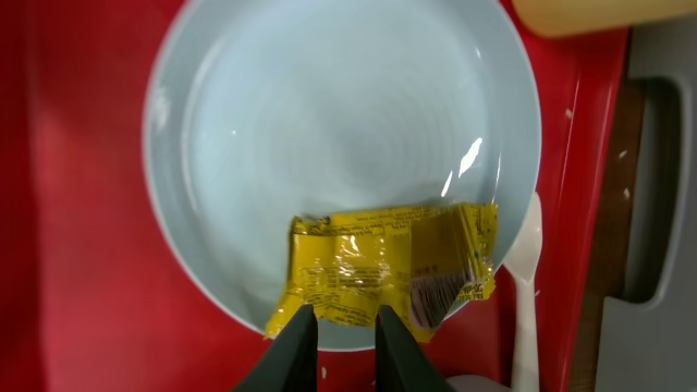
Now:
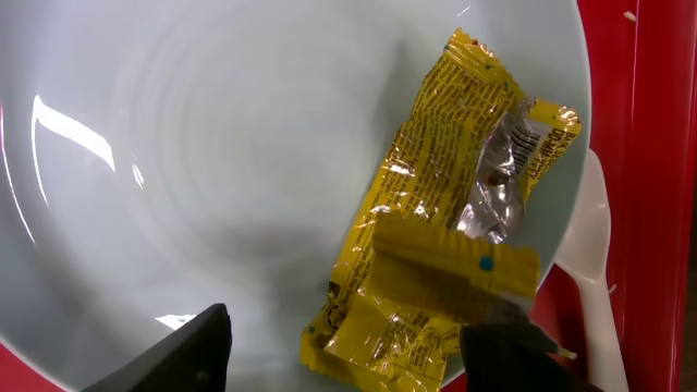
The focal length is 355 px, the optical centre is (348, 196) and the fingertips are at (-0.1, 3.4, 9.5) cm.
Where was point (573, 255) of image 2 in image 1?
[516, 260]
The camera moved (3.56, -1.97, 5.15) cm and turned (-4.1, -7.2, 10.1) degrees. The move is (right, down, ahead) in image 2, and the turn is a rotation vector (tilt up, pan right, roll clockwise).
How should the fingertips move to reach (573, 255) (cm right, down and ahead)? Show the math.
In image 1: (516, 260)
Lens distortion: small
Without the rotation = (516, 260) rotated by (4.1, 7.2, -10.1) degrees = (580, 201)
Parallax in y = 201 − 255 = -54 px
Pixels from centre = 201 − 196 = 5 px
Depth = (focal length × move down − pixels from centre × move ahead) ÷ parallax = (355 × (-1.97) − 5 × 5.15) ÷ (-54) = (-699.35 − 25.75) ÷ (-54) = -725.1 ÷ (-54) = 13.4 cm
Right of the camera = (x − centre x) × depth ÷ focal length = (573 − 348) × 13.4 ÷ 355 = 8.5 cm
Down from the camera = (y − centre y) × depth ÷ focal length = (255 − 196) × 13.4 ÷ 355 = 2.2 cm
Offset = (right, down, depth) − fingertips = (8.5, 2.2, 13.4) − (-0.1, 3.4, 9.5) = (8.6, -1.2, 3.9) cm
Between the fingers? no
